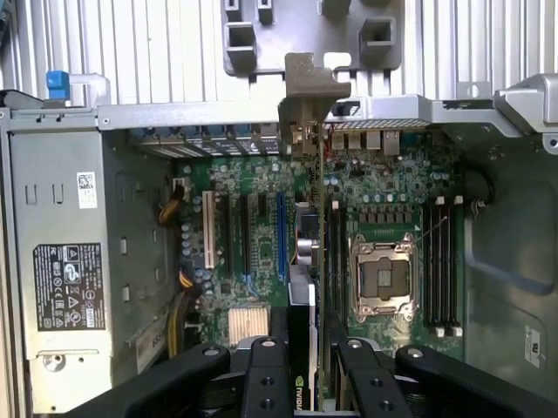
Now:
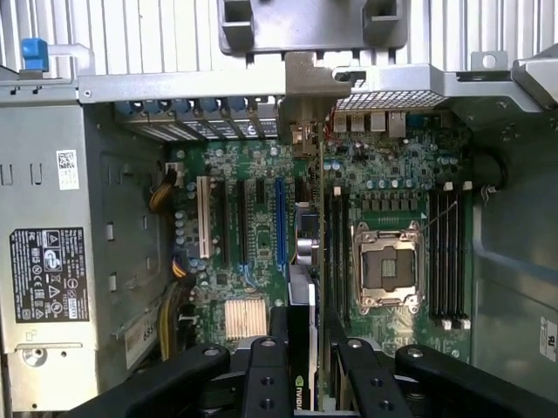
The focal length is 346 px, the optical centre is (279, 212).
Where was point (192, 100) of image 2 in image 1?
[200, 126]
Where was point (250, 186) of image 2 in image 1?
[253, 200]
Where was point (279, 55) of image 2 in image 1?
[280, 76]
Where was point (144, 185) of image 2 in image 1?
[153, 200]
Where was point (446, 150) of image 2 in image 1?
[439, 165]
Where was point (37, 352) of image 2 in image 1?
[57, 358]
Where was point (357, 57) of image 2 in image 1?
[353, 77]
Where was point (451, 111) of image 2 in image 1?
[441, 131]
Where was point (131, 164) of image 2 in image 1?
[142, 181]
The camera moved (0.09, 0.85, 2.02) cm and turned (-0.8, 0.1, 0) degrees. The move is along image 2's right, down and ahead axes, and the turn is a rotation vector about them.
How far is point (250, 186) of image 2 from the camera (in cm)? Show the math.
Same point in image 1: (253, 200)
Lens distortion: small
Corrected for the turn = (253, 200) rotated by (0.8, -0.1, 0) degrees = (252, 195)
Disparity in y = 195 - 186 = 9 px, too small to triangulate
Depth ≈ 36.8 cm
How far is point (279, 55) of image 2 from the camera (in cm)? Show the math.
Same point in image 1: (280, 76)
Lens distortion: small
Corrected for the turn = (280, 76) rotated by (0.8, -0.1, 0) degrees = (279, 70)
Disparity in y = 70 - 55 = 15 px
Pixels from centre = 70 - 212 = -142 px
Depth = (focal length · move down - pixels from centre · move ahead) / disparity = (346 · 0.85 - (-142) · 2.02) / 15 = (294.1 - (-286.84)) / 15 = 580.94 / 15 = 38.7 cm
